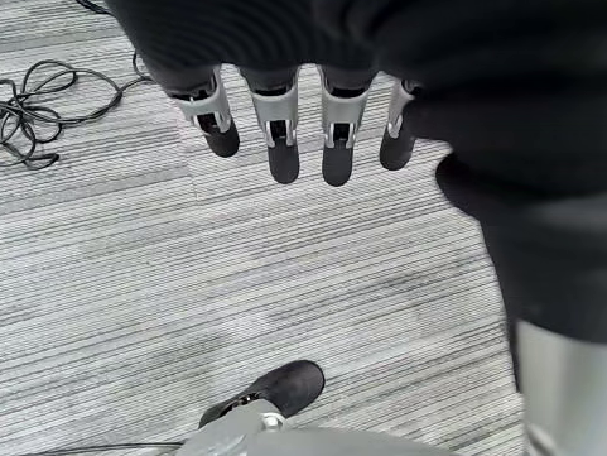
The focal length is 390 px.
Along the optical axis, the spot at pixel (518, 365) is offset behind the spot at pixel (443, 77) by 3 centimetres.
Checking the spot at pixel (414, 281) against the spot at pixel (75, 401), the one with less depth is the spot at pixel (75, 401).
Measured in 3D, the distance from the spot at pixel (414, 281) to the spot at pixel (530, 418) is 57 centimetres.
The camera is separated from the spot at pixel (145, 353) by 56 centimetres.
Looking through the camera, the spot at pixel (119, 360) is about 56 centimetres away.
